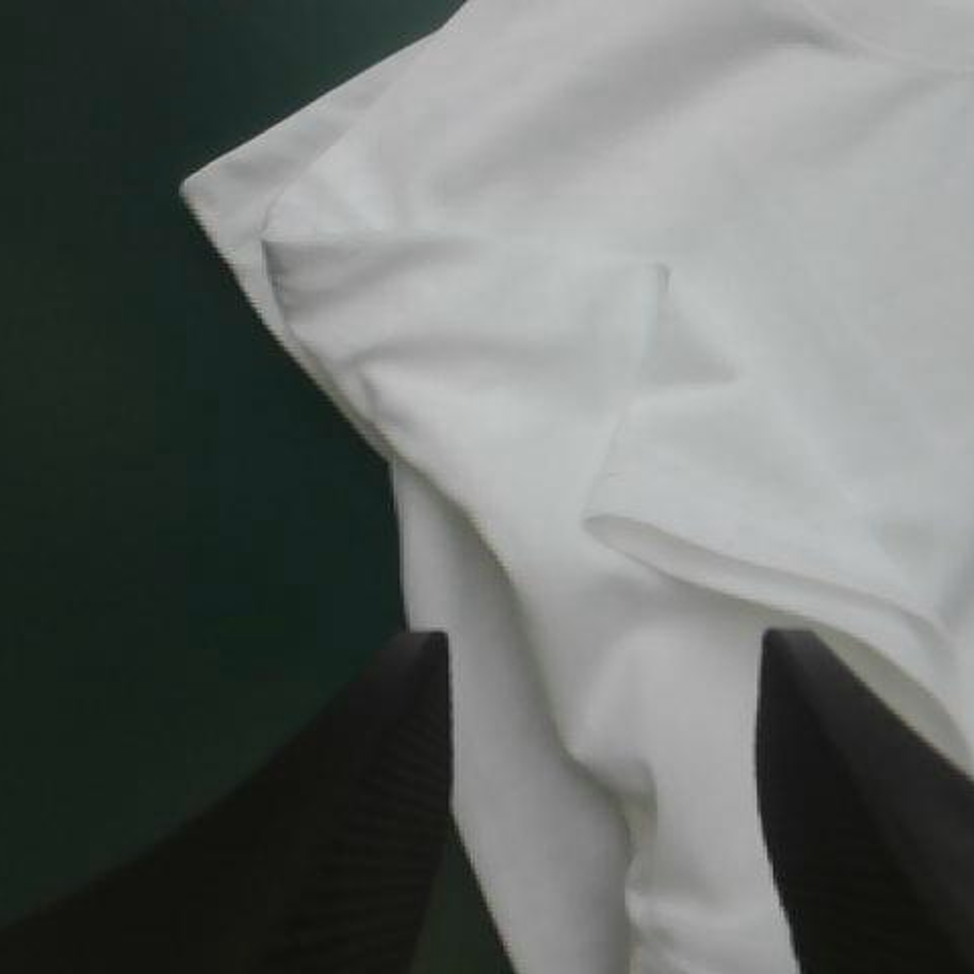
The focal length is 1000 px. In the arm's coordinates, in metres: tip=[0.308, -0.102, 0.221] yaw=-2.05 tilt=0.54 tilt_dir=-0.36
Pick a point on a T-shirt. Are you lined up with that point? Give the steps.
T-shirt: pixel (733, 319)
Where the gripper would land: (646, 653)
Offset right in the picture ≈ 0.026 m
Offset up in the picture ≈ 0.088 m
Picture right, in the arm's axes = (cos(yaw), sin(yaw)) = (cos(-2.05), sin(-2.05)) = (-0.461, -0.887)
Picture up, in the arm's axes = (-sin(yaw), cos(yaw)) = (0.887, -0.461)
Move = offset right × picture right + offset up × picture up = 0.026 × (-0.461, -0.887) + 0.088 × (0.887, -0.461) = (0.066, -0.064) m
Target = tip + move = (0.308, -0.102) + (0.066, -0.064) = (0.374, -0.166) m
Distance to move = √(0.066² + (-0.064)²) = 0.092 m
Lined up (within 0.02 m)? 0.092 ≥ 0.02, so no
